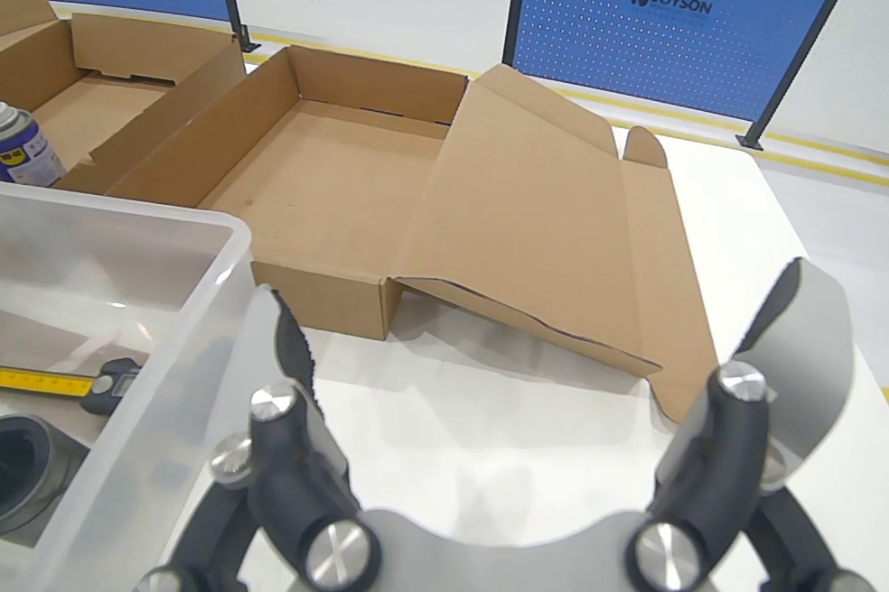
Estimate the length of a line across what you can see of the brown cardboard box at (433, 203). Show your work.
Real size ≈ 47.9 cm
Endpoints: (172, 137), (693, 269)
Apparent size = √((693 − 172)² + (269 − 137)²) = 537 px
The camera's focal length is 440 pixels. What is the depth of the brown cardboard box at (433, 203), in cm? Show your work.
Depth = focal length × real size ÷ apparent size = 440 × 47.9 ÷ 537 = 39.2 cm
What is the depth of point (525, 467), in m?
0.273
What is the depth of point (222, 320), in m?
0.229
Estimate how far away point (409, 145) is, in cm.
49.1
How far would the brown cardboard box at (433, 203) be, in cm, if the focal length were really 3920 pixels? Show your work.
Depth = focal length × real size ÷ apparent size = 3920 × 47.9 ÷ 537 = 349.7 cm
